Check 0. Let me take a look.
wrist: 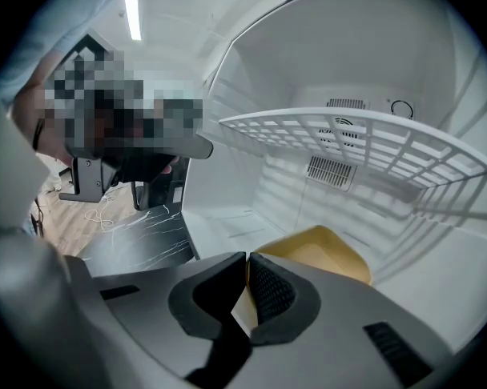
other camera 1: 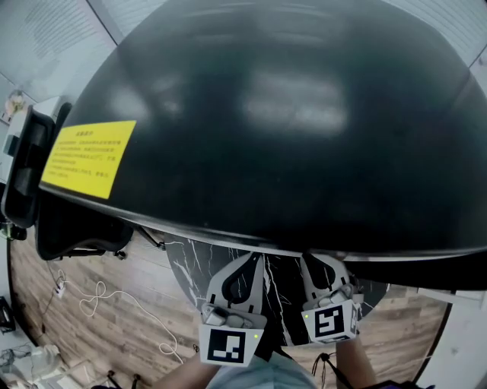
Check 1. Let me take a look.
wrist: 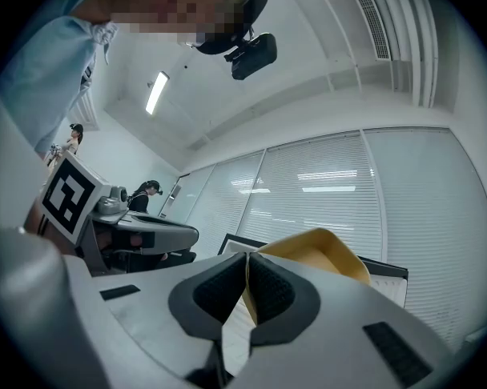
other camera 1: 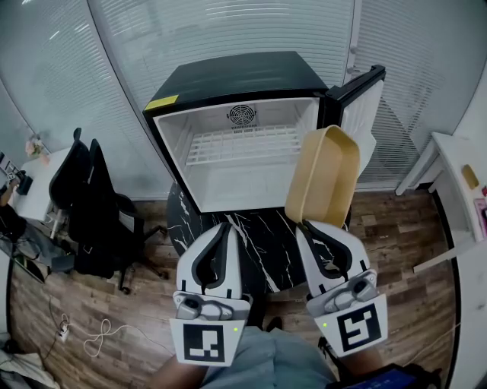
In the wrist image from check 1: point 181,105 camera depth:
2451 mm.
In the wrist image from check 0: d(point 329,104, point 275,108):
139 mm.
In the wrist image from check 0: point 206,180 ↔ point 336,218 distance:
295 mm.
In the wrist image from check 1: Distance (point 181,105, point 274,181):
3068 mm.
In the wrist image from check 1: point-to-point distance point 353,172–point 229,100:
2626 mm.
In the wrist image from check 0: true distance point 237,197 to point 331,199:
239 mm.
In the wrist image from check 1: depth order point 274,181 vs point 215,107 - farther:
Point 215,107.
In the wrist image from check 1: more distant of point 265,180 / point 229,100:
Point 229,100.
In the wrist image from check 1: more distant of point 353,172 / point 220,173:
Point 220,173.
